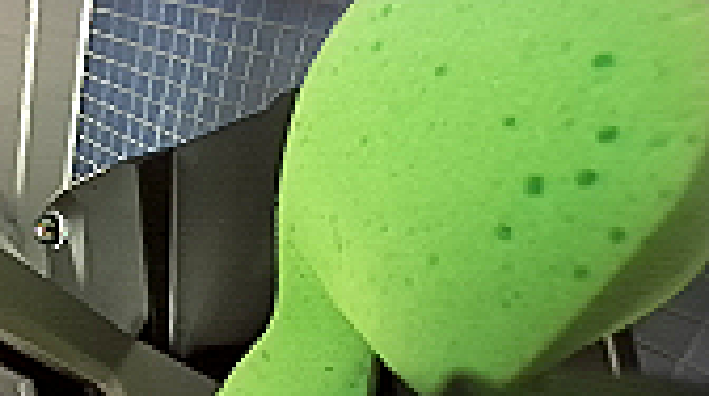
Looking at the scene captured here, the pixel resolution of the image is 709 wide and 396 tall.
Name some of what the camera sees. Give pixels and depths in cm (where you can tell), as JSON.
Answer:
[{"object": "floor", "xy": [192, 73], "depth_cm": 72.6}, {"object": "sponge", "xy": [474, 191]}]

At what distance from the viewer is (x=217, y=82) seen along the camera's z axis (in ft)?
2.295

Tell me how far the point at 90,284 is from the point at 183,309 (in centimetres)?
14.9

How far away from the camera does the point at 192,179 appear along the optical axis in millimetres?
444

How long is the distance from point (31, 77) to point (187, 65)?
1.348 feet

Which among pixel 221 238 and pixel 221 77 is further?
pixel 221 77

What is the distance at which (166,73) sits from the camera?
75.9 cm

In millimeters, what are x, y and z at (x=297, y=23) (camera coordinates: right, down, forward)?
(-78, -297, 612)

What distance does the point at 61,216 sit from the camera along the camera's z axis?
0.488 meters

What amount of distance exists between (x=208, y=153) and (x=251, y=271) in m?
0.153

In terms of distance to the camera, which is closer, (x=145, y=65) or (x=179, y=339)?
(x=179, y=339)

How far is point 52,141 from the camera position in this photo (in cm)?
91.2

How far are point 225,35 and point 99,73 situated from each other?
40.1cm

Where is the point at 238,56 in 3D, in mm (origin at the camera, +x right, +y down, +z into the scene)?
(-193, -264, 671)

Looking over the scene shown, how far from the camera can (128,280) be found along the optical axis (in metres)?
0.433

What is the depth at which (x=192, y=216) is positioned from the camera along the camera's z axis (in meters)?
0.437

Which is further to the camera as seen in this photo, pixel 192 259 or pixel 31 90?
pixel 31 90

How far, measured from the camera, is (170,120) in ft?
2.518
